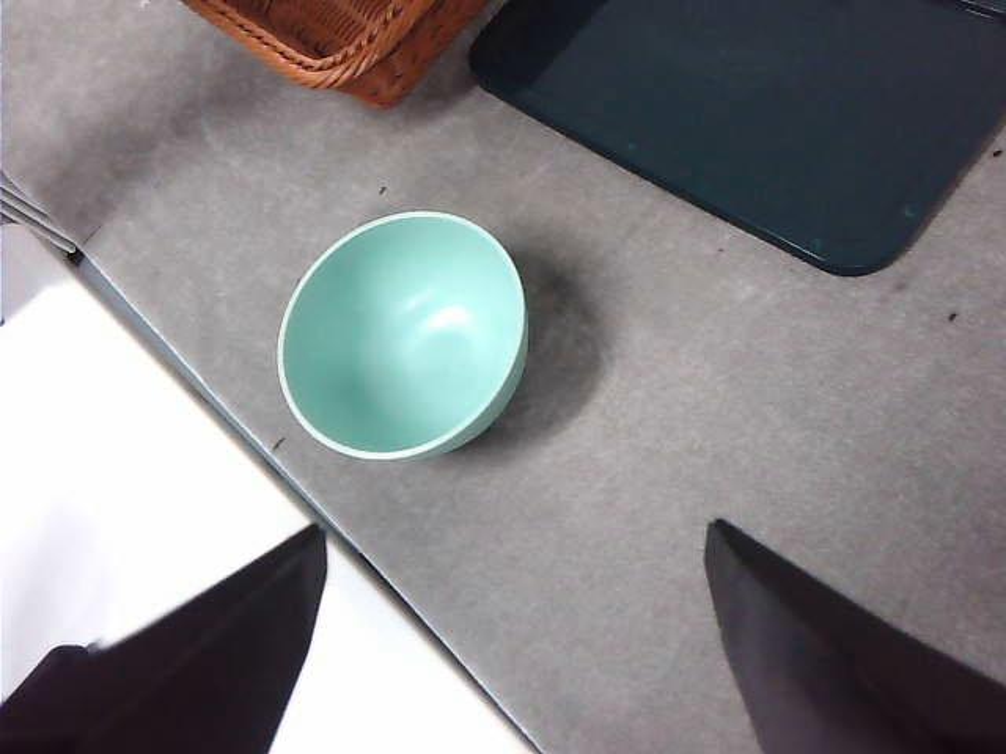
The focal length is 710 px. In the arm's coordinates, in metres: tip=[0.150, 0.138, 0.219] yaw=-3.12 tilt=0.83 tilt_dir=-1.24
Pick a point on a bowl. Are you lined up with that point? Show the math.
Bowl: at (406, 335)
Spot straight below the gripper: (662, 626)
Gap right in the picture: about -0.123 m
Gap up in the picture: about 0.146 m
Picture right, in the arm's axes = (cos(yaw), sin(yaw)) = (cos(-3.12), sin(-3.12)) = (-1.000, -0.022)
Picture up, in the arm's axes = (-sin(yaw), cos(yaw)) = (0.022, -1.000)
Move = gap right * picture right + gap up * picture up = -0.123 * (-1.000, -0.022) + 0.146 * (0.022, -1.000) = (0.126, -0.143) m
New position = tip + move = (0.150, 0.138) + (0.126, -0.143) = (0.276, -0.005) m
Length of the move = sqrt(0.126^2 + (-0.143)^2) = 0.191 m
Lined up (within 0.02 m)? 0.191 >= 0.02, so no
